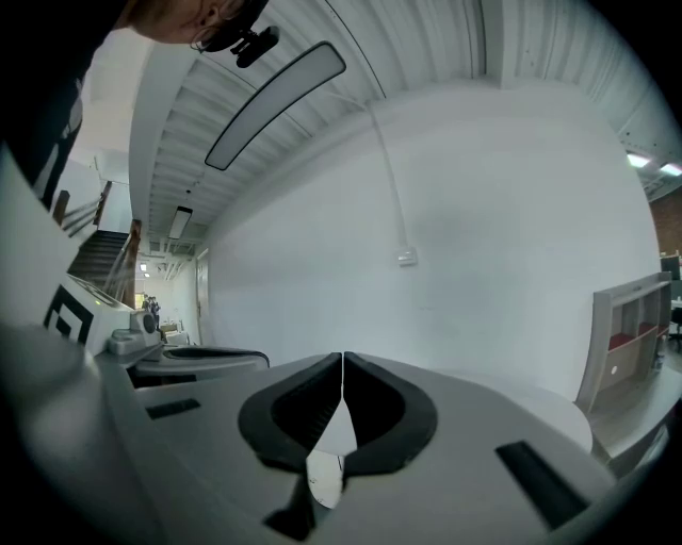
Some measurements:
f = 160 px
> Is the point at x=395, y=235 more remote from the camera than the point at x=260, y=327? Yes or no?
no
> Checking: how far is the point at x=249, y=190 from my camera right now? Answer in a sentence.
The estimated depth of the point at x=249, y=190 from the camera is 160 centimeters.
> How distant is the point at x=475, y=247 from the point at x=395, y=235? Answer in a sentence.
The distance separating the point at x=395, y=235 and the point at x=475, y=247 is roughly 39 centimeters.
> What's the depth to the point at x=377, y=335? Answer in a sentence.
The point at x=377, y=335 appears at a camera distance of 83 centimeters.
> Find the depth of the point at x=475, y=247. Answer in a sentence.
The depth of the point at x=475, y=247 is 60 centimeters.
> How far is the point at x=467, y=183 from where the picture was taken? Answer in a sentence.
The depth of the point at x=467, y=183 is 60 centimeters.
